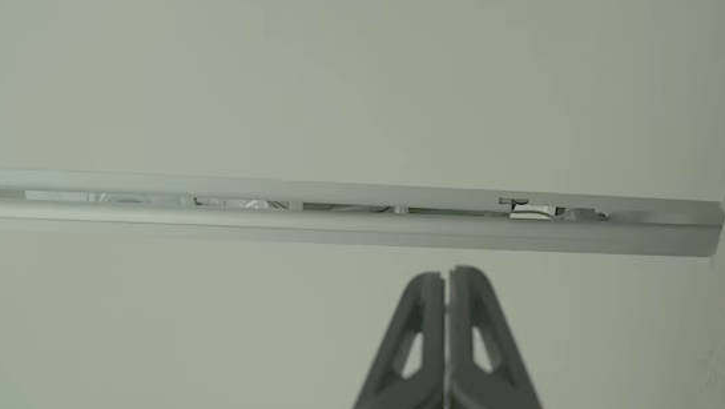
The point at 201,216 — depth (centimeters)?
about 70.0 cm

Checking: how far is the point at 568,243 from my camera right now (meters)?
about 0.695 m

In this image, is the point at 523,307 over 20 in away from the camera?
yes

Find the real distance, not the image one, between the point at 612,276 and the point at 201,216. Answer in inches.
about 17.9 in

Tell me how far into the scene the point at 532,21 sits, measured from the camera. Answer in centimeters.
about 58.6 cm

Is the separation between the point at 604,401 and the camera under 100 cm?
yes

